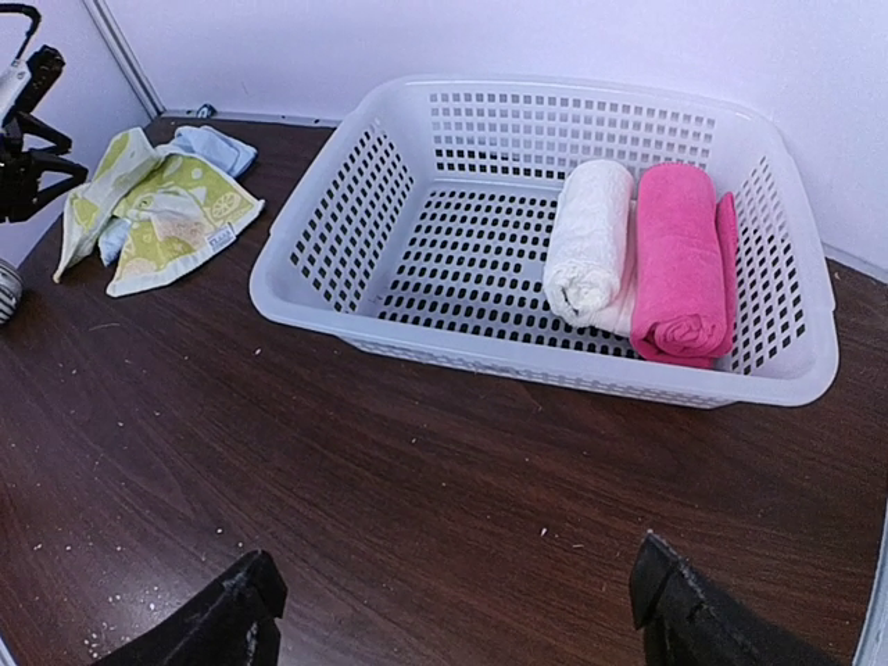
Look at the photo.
Is the towel located at x=686, y=301 closer to the left or right edge of the photo? Answer: Right
Was the camera aimed too far left to have the towel located at x=686, y=301 centred? Answer: Yes
